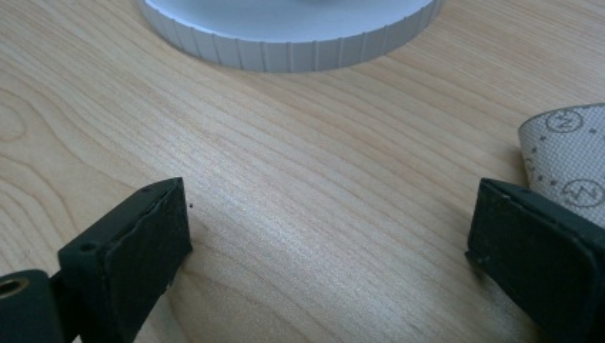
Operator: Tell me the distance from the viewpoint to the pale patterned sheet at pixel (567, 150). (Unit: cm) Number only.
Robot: 8.9
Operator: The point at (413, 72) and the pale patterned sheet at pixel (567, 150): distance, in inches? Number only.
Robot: 2.5
